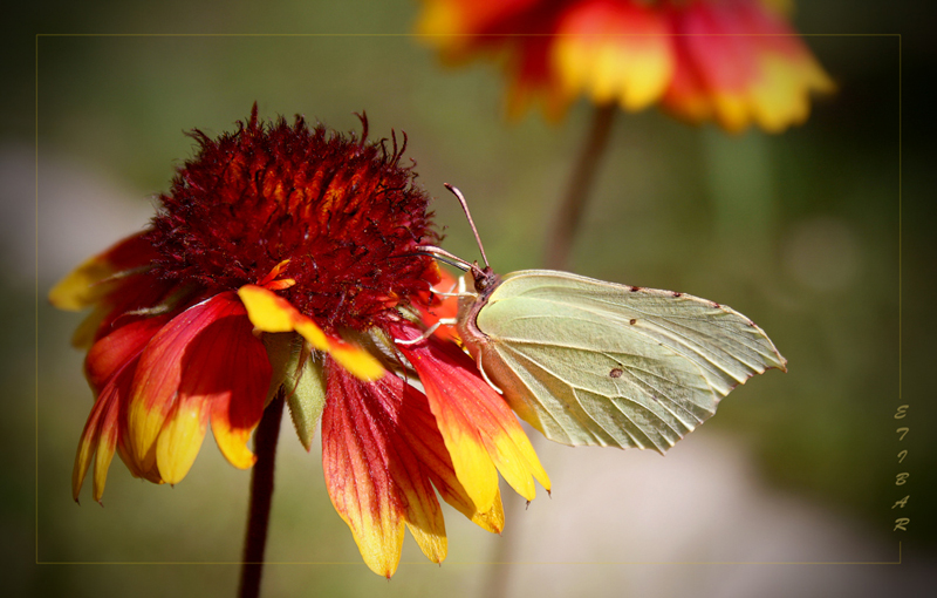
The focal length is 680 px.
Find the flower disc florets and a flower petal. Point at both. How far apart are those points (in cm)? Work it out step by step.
Flower disc florets: pixel (299, 219), depth ≈ 5.7 cm
Flower petal: pixel (360, 474), depth ≈ 5.5 cm
Offset in the image plane ≈ 2.1 cm
Depth offset = 5.7 - 5.5 = 0.2 cm
Total distance = √(offset in the image plane² + depth offset²) = √(2.1² + 0.2²) = 2.1 cm
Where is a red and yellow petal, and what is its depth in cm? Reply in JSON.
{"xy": [390, 469], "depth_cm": 5.7}
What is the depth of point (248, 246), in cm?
5.5
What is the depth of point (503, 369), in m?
0.071
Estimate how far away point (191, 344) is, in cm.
5.2
